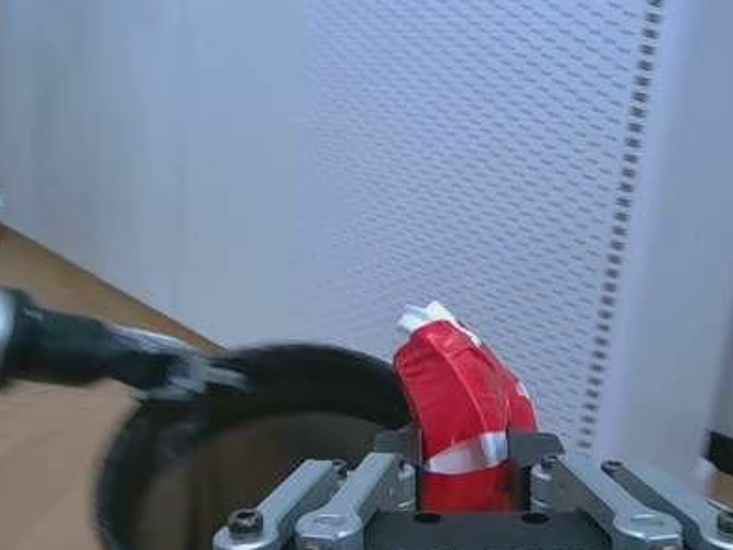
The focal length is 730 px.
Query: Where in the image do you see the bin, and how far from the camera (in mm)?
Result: (215, 465), 564 millimeters
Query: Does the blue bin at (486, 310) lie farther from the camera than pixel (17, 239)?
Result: no blue bin in this image
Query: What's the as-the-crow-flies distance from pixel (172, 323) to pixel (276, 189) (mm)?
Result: 546 millimeters
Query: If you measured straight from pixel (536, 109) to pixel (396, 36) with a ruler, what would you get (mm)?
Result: 224 millimeters
